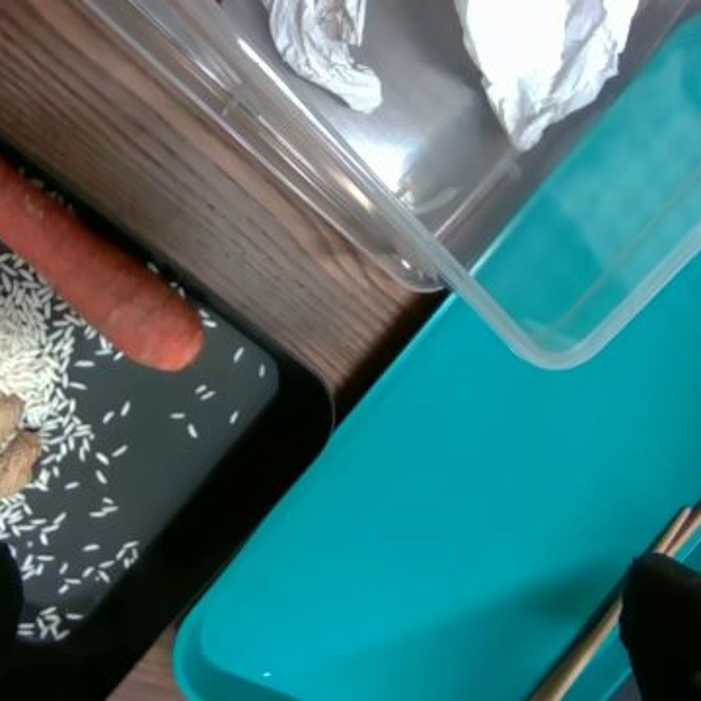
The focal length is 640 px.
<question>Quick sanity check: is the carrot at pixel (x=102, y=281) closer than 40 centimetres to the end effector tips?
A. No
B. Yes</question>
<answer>B</answer>
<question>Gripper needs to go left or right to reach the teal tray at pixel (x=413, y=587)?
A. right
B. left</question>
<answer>A</answer>
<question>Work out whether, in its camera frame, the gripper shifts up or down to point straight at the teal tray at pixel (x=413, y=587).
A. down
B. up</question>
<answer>A</answer>
